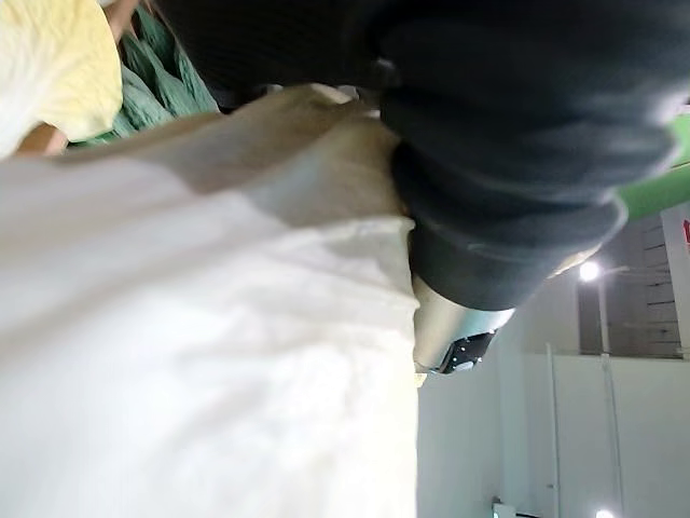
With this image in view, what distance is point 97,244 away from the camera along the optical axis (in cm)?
6.3

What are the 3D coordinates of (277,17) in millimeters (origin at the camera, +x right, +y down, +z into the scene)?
(-17, -56, 73)

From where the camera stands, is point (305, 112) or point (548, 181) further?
point (305, 112)

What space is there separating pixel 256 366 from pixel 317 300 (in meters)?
0.02

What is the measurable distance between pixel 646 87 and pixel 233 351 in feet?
0.27

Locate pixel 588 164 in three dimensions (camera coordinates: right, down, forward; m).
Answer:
(0.040, -0.018, 0.056)

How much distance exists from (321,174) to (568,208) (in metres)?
0.05

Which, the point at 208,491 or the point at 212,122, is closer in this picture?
the point at 208,491

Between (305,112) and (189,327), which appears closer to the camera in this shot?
(189,327)

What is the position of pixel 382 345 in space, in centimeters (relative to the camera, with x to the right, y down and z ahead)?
(0.7, 2.0, 8.3)

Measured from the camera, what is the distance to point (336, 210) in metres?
0.08

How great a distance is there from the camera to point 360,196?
81 mm

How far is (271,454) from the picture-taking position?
0.224ft

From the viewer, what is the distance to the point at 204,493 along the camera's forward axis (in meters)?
0.06

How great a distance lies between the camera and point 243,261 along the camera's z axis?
0.07m

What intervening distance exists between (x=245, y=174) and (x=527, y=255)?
0.224 feet

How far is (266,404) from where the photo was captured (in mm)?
69

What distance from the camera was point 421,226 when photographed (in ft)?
0.27

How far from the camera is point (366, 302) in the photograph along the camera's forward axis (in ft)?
0.27

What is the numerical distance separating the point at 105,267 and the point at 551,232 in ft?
0.29

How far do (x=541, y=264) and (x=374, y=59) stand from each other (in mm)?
56
